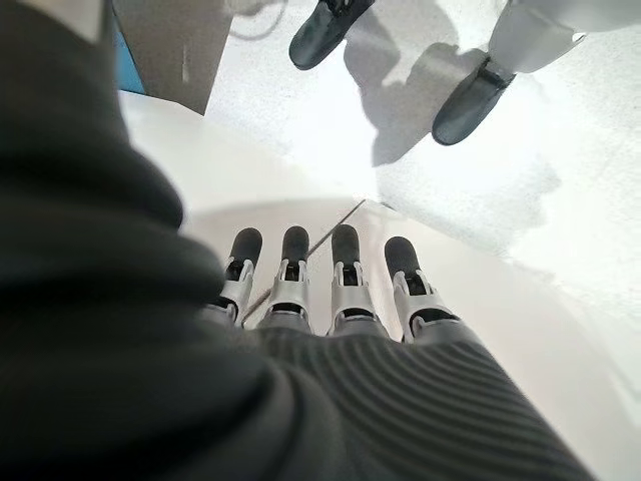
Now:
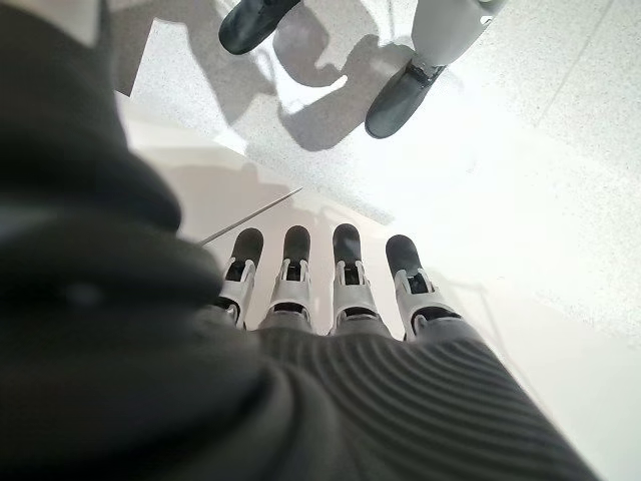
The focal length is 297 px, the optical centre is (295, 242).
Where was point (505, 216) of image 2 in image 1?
[594, 228]
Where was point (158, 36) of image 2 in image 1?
[230, 57]
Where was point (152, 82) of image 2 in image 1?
[224, 101]
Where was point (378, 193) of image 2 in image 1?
[444, 202]
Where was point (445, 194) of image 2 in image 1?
[522, 203]
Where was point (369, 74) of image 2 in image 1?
[436, 80]
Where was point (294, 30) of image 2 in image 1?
[360, 41]
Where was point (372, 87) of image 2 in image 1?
[439, 93]
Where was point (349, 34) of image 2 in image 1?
[415, 40]
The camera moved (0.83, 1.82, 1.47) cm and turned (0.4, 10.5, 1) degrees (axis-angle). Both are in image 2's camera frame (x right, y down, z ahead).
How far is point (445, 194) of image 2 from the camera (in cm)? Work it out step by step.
In image 1: (522, 203)
Lens distortion: small
With the camera's turn undone = (522, 203) rotated by (-0.4, -10.5, -1) degrees = (445, 206)
Parallax in y = 206 - 194 = 12 px
Pixels from centre = 206 - 242 = -36 px
Depth = (focal length × move down - pixels from centre × move ahead) / parallax = (297 × 1.82 - (-36) × 1.47) / 12 = (540.54 - (-52.92)) / 12 = 593.46 / 12 = 49.5 cm
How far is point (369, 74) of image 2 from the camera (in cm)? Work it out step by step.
In image 1: (436, 80)
Lens distortion: small
With the camera's turn undone = (436, 80) rotated by (-0.4, -10.5, -1) degrees = (371, 91)
Parallax in y = 91 - 74 = 17 px
Pixels from centre = 91 - 242 = -151 px
Depth = (focal length × move down - pixels from centre × move ahead) / parallax = (297 × 1.82 - (-151) × 1.47) / 17 = (540.54 - (-221.97)) / 17 = 762.51 / 17 = 44.9 cm
